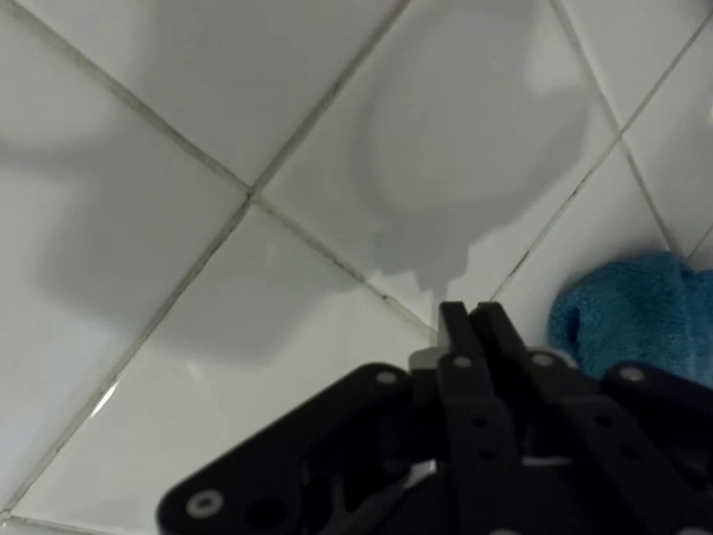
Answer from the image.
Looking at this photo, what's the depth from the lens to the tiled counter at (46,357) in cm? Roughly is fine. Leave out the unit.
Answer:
15
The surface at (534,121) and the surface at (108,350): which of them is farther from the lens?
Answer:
surface at (534,121)
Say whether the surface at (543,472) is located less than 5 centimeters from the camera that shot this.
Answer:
No
